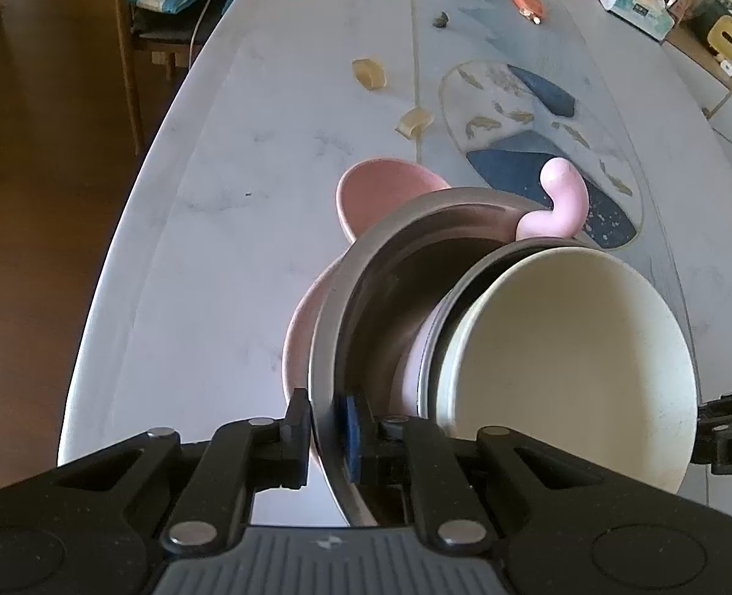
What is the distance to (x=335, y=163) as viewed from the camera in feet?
1.074

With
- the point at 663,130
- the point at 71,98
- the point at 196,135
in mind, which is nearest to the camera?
the point at 196,135

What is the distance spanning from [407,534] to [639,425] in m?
0.148

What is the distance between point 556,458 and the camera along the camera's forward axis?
84mm

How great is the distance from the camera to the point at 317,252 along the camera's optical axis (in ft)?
0.954

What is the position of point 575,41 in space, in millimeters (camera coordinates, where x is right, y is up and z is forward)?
(338, 396, 586)

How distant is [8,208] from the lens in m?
0.971

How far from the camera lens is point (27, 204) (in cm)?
99.3

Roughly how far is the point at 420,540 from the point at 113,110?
1.519 m

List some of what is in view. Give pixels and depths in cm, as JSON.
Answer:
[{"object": "tabletop", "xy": [235, 223], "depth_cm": 28.3}]

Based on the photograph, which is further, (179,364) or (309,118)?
(309,118)

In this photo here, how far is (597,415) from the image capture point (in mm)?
168

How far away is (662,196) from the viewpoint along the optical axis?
45.6 cm

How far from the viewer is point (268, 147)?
317 mm

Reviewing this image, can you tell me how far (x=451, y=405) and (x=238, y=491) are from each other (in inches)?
3.05

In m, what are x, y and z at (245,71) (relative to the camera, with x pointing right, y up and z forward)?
(-0.100, 0.193, 0.348)

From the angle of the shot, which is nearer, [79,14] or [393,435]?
[393,435]

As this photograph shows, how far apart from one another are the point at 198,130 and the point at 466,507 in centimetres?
31.9
